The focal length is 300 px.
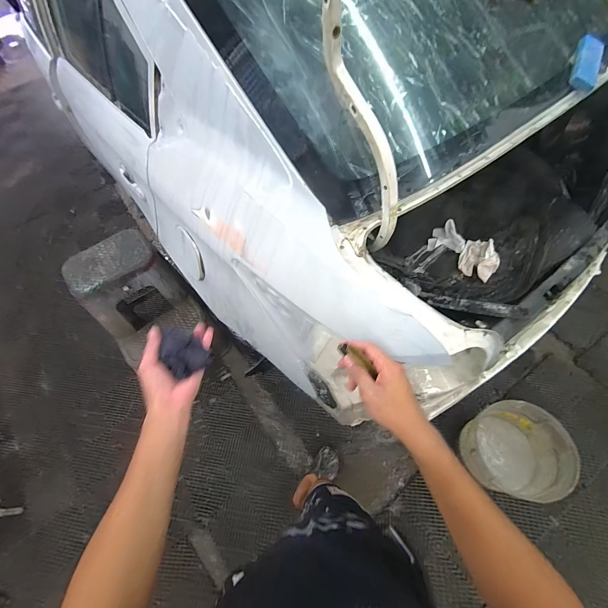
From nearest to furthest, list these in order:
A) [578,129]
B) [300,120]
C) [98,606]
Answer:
[98,606]
[300,120]
[578,129]

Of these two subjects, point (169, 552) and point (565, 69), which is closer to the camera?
point (565, 69)

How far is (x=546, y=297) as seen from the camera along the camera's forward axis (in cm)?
88.2

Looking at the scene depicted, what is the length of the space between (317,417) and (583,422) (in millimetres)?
1117

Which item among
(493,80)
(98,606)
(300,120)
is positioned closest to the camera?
(98,606)

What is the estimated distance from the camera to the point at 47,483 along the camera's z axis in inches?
49.82

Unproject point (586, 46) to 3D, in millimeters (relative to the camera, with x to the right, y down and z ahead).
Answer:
(651, -592, 693)

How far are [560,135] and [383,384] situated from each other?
1.288 m

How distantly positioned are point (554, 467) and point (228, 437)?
124.2 cm

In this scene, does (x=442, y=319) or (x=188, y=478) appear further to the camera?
(x=188, y=478)

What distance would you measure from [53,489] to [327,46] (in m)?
1.784

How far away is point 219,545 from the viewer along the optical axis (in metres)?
1.153

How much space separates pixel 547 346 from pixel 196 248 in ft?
5.287

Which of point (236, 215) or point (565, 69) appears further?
point (565, 69)

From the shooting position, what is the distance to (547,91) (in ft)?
2.211

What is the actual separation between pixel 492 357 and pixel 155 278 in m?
1.184

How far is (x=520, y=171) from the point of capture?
1071 millimetres

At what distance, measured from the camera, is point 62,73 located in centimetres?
116.0

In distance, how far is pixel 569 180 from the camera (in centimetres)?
116.8

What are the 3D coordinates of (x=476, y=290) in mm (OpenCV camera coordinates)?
(598, -48, 1044)

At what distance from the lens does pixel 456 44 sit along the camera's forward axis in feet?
2.114

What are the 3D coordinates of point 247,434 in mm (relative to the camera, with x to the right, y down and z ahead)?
(-250, 583, 1346)

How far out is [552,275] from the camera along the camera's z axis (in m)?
0.931
